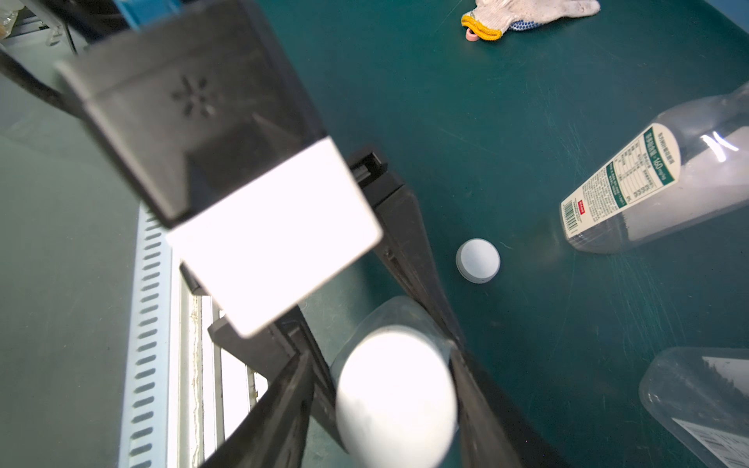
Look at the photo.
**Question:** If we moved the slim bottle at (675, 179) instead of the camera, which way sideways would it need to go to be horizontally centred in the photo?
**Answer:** left

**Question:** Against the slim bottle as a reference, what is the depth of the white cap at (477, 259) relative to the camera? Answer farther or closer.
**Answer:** farther

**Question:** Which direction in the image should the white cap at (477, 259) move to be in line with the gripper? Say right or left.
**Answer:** left

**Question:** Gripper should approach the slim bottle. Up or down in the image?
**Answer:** up

